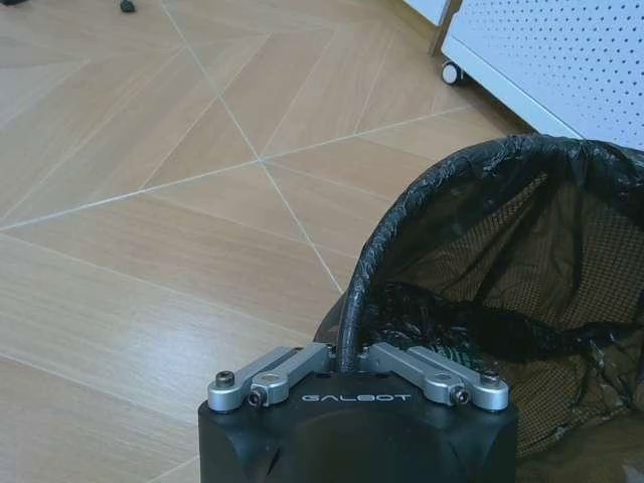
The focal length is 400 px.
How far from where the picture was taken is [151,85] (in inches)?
31.17

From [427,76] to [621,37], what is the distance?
1.349ft

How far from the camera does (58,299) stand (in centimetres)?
50.8

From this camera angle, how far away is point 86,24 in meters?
0.892

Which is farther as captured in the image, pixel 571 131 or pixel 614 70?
pixel 571 131

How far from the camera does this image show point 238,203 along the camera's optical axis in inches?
25.16

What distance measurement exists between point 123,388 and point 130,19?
2.870 ft

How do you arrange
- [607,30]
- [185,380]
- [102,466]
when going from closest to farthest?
1. [102,466]
2. [185,380]
3. [607,30]

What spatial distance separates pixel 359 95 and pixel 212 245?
1.619ft

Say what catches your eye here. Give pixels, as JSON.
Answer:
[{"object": "bin", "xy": [503, 283]}]

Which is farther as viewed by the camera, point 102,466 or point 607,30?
point 607,30

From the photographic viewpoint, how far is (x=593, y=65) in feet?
2.109

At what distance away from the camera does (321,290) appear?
0.564 metres

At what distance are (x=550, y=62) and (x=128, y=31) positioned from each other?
88.6 cm

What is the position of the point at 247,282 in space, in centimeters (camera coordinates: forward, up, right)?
(55.8, -5.0, -10.7)

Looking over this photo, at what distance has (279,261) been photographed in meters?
0.585

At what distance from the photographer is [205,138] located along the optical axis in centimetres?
72.1

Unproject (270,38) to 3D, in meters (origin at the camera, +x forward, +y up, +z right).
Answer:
(0.961, 0.506, -0.129)
